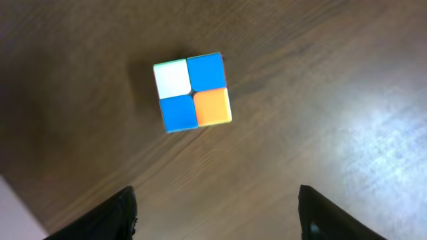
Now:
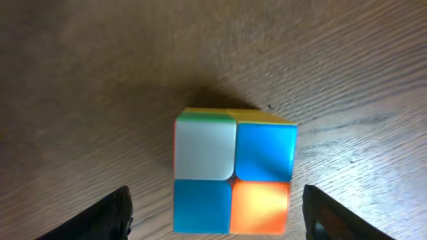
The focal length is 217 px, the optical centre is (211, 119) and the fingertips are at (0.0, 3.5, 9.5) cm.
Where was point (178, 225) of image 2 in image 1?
[167, 126]
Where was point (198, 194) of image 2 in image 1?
[174, 105]
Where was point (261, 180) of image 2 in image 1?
[208, 89]
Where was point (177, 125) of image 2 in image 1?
[154, 68]
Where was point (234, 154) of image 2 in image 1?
[189, 77]
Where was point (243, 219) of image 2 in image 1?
[204, 114]
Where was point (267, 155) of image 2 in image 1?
[208, 74]
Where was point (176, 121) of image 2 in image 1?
[153, 66]
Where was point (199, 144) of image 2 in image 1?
[168, 76]
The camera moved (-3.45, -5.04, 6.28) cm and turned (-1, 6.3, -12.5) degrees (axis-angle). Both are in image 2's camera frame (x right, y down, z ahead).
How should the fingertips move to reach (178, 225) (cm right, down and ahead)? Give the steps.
In image 1: (167, 126)
Lens distortion: small
Corrected for the turn = (167, 126) rotated by (1, -6.3, 12.5) degrees = (142, 110)
Parallax in y = 110 - 225 = -115 px
Pixels from centre = 110 - 119 = -9 px
Depth = (focal length · move down - pixels from centre · move ahead) / parallax = (217 · (-5.04) - (-9) · 6.28) / (-115) = (-1093.68 - (-56.52)) / (-115) = -1037.16 / (-115) = 9.0 cm
Right of the camera = (x - centre x) · depth / focal length = (178 - 211) · 9.0 / 217 = -1.4 cm
Down from the camera = (y - centre y) · depth / focal length = (225 - 119) · 9.0 / 217 = 4.4 cm
Offset = (right, down, depth) - fingertips = (-1.4, 4.4, 9.0) - (0.0, 3.5, 9.5) = (-1.4, 0.9, -0.5) cm
Between the fingers? yes
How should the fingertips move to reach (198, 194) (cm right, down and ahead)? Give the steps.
In image 1: (174, 105)
Lens distortion: small
Corrected for the turn = (174, 105) rotated by (1, -6.3, 12.5) degrees = (153, 90)
Parallax in y = 90 - 194 = -104 px
Pixels from centre = 90 - 119 = -29 px
Depth = (focal length · move down - pixels from centre · move ahead) / parallax = (217 · (-5.04) - (-29) · 6.28) / (-104) = (-1093.68 - (-182.12)) / (-104) = -911.56 / (-104) = 8.8 cm
Right of the camera = (x - centre x) · depth / focal length = (198 - 211) · 8.8 / 217 = -0.5 cm
Down from the camera = (y - centre y) · depth / focal length = (194 - 119) · 8.8 / 217 = 3.0 cm
Offset = (right, down, depth) - fingertips = (-0.5, 3.0, 8.8) - (0.0, 3.5, 9.5) = (-0.5, -0.5, -0.7) cm
Between the fingers? yes
